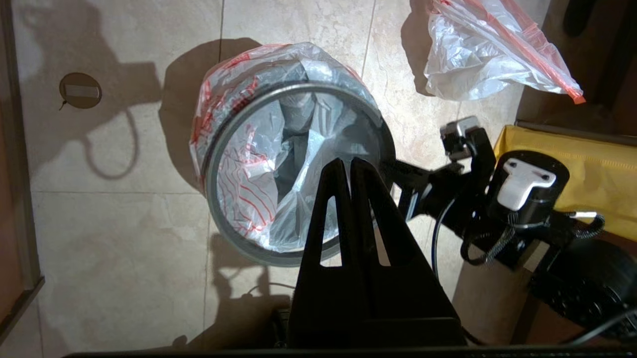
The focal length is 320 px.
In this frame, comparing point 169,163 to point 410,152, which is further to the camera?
point 410,152

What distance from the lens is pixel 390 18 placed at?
2.315ft

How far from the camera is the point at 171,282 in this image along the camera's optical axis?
713mm

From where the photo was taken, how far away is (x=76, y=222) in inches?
24.15

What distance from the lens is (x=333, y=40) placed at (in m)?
0.676

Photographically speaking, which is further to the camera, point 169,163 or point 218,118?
point 169,163

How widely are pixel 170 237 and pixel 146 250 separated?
54 millimetres

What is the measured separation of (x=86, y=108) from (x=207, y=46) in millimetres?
239

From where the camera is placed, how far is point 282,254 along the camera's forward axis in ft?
1.446

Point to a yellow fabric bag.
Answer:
(572, 164)

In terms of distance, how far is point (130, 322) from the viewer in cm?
70.6

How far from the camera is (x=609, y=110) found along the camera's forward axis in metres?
0.953

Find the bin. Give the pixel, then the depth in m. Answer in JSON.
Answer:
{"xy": [211, 168], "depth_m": 0.349}

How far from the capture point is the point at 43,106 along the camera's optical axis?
546 millimetres

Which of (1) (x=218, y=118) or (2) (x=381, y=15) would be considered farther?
(2) (x=381, y=15)

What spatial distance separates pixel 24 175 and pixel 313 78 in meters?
0.544

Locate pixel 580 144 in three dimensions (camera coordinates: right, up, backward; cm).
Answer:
(60.8, 9.4, -73.0)

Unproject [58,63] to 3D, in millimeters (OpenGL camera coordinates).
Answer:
(-434, 207, -538)

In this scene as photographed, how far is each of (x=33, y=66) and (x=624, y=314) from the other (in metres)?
0.825
